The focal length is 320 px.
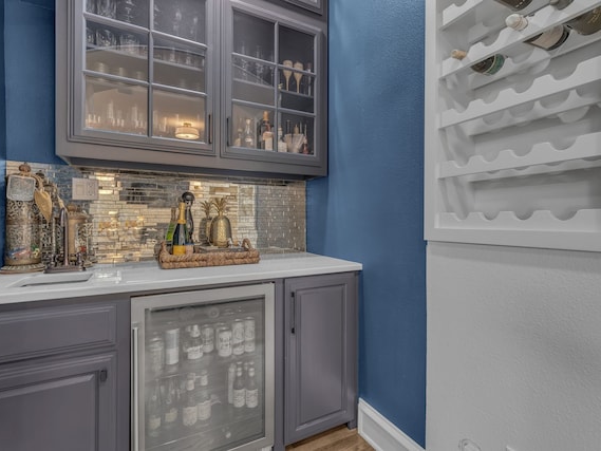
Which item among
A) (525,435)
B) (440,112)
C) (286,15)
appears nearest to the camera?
(525,435)

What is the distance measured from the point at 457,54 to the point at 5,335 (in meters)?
1.81

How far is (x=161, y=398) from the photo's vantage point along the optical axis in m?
1.34

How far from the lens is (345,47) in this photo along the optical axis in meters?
1.82

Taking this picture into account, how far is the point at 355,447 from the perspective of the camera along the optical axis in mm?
1598

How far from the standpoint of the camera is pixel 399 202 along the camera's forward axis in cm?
147

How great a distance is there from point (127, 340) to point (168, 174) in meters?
0.98

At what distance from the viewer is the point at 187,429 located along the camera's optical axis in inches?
54.1

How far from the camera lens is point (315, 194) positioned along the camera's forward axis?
2173mm

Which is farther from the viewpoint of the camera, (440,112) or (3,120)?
(3,120)

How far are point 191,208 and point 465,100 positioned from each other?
4.92 feet

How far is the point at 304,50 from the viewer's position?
1.94m

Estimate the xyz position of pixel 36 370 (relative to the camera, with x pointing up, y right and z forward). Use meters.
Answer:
(-0.50, -0.92, 1.09)

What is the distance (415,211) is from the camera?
1.39 m

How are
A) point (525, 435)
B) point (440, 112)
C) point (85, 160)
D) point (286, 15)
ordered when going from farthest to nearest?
point (286, 15) > point (85, 160) > point (440, 112) > point (525, 435)

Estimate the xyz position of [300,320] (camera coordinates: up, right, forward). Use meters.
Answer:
(-0.46, 0.00, 1.54)

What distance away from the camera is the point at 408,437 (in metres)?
1.43

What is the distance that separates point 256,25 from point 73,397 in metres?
1.95

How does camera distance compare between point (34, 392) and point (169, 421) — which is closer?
point (34, 392)

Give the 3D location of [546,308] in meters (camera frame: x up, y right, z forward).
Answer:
(-0.24, 0.71, 0.93)

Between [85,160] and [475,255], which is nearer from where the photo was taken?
[475,255]

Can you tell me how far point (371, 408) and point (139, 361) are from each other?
1.15 meters

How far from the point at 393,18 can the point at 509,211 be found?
1059 millimetres
